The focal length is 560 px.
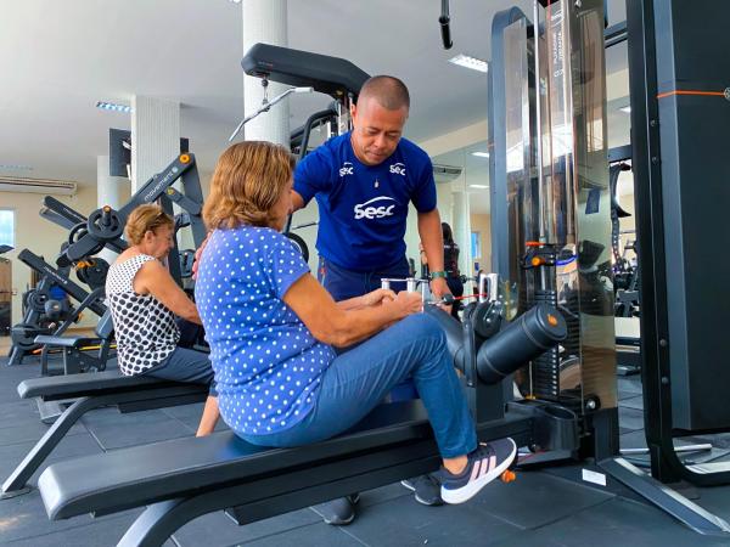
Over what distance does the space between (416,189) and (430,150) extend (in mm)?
8240

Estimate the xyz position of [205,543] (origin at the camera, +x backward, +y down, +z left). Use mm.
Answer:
(-1777, 866, 512)

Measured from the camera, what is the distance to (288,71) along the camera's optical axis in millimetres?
2453

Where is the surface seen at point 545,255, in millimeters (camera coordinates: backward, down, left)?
(-2043, -65, -664)

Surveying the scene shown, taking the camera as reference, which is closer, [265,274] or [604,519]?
[265,274]

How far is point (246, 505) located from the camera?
1.25 m

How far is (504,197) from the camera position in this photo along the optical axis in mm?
2318

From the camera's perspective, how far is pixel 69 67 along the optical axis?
6.54m

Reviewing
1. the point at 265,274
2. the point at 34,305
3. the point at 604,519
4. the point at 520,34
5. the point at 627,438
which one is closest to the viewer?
the point at 265,274

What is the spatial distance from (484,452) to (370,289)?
0.78 meters

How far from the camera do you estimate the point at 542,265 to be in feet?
6.78

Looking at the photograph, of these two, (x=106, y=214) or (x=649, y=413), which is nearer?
(x=649, y=413)

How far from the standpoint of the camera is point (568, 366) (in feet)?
6.76

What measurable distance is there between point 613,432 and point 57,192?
1348 cm

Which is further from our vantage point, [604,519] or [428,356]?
[604,519]

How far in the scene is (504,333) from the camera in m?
1.64

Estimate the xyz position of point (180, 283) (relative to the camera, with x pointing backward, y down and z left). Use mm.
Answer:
(-3836, 71, 1273)

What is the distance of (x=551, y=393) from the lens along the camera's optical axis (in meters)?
2.09

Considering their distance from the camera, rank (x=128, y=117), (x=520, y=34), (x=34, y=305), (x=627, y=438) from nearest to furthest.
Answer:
(x=520, y=34) < (x=627, y=438) < (x=34, y=305) < (x=128, y=117)

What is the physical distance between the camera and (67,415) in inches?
90.5

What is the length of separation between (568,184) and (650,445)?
99cm

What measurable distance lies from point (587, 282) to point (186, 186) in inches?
112

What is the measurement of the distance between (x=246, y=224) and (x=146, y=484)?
0.58 meters
